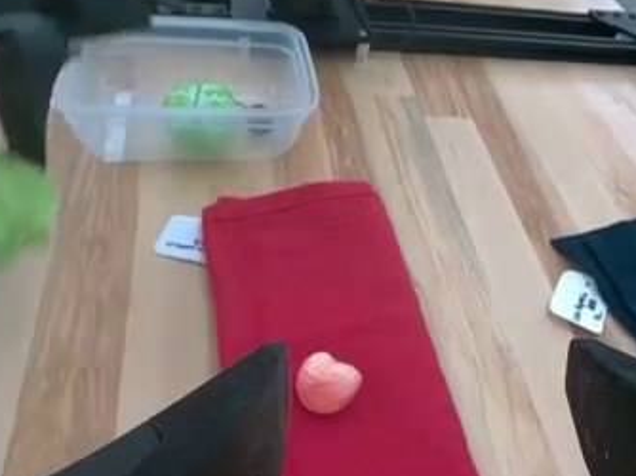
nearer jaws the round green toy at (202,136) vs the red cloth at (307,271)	red cloth
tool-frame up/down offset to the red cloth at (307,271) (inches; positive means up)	-3.3
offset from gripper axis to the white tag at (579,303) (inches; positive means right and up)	4.9, -4.5
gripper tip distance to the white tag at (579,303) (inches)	12.5
